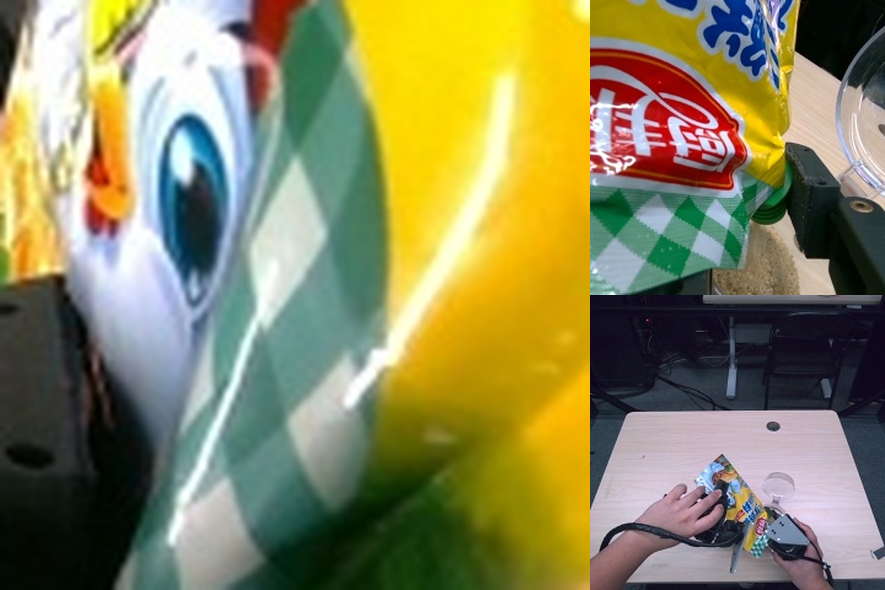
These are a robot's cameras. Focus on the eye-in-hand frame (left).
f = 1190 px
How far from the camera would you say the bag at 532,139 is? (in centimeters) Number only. 5.3
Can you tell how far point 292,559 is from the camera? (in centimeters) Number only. 6.5
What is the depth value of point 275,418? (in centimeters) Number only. 6.3
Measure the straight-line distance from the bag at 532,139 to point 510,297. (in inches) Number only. 0.3
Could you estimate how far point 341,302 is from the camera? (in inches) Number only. 2.3
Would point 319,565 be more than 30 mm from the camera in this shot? Yes
